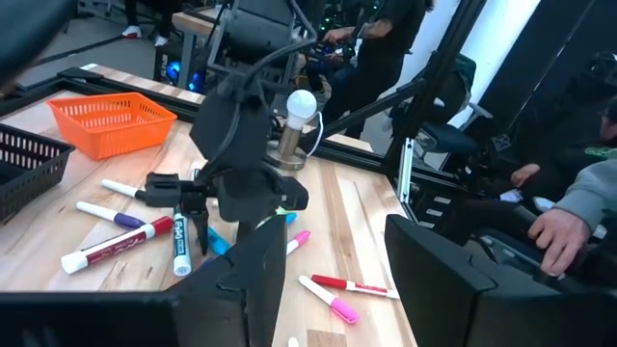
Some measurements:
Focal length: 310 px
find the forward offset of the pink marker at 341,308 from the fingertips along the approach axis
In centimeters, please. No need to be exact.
20 cm
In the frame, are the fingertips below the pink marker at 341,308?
No
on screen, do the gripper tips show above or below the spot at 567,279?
Above
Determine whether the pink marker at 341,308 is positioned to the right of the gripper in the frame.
Yes
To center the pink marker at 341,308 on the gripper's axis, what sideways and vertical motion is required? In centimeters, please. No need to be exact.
Right by 3 cm, down by 22 cm
